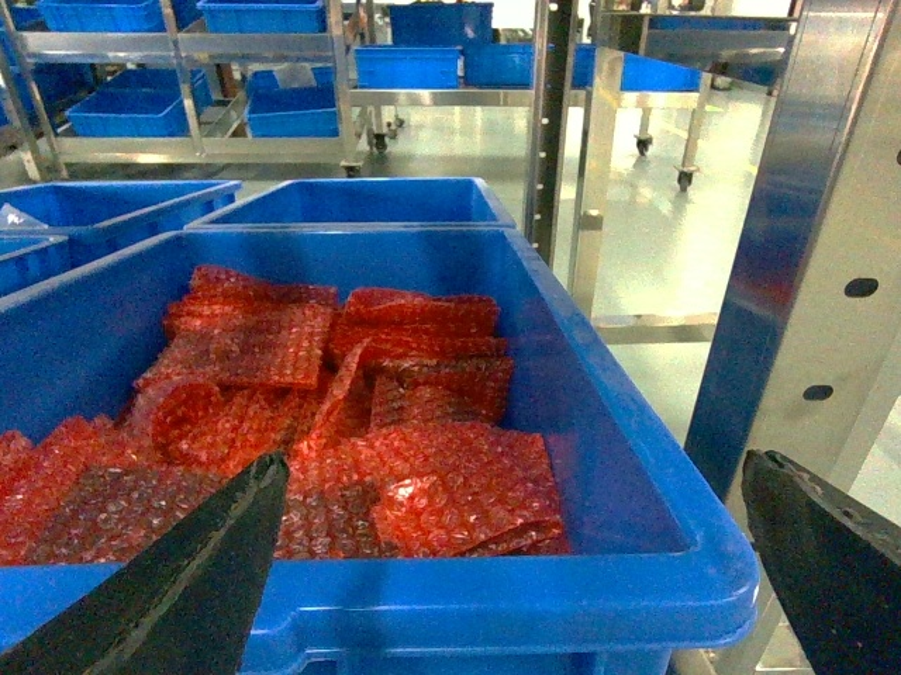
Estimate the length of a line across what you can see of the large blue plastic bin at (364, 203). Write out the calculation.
Physical span ≈ 34.2 cm
Opposite edges: (234, 204), (500, 202)
Apparent span = sqrt((500 - 234)^2 + (204 - 202)^2) = 266 px
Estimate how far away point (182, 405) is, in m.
0.358
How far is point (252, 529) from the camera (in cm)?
8.5
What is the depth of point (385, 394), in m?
0.431
